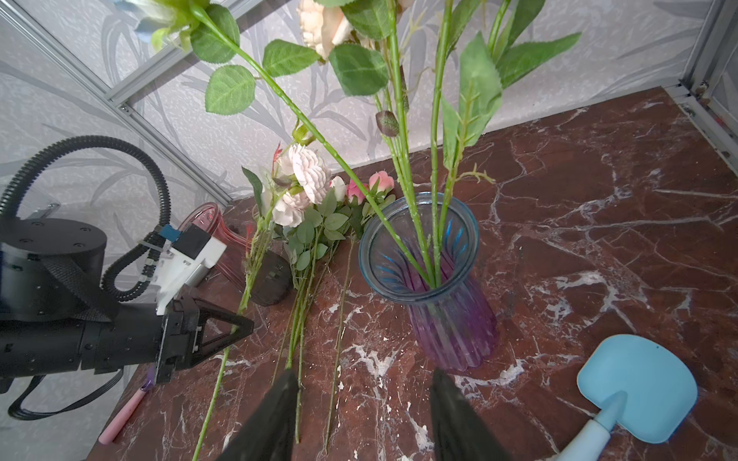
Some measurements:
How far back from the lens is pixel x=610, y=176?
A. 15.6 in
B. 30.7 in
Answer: A.
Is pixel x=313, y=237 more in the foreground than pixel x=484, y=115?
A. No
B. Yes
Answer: A.
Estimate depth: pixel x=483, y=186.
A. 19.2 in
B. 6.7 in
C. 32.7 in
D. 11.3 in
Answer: A.
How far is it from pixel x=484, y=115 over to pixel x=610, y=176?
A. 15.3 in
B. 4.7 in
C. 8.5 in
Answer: A.
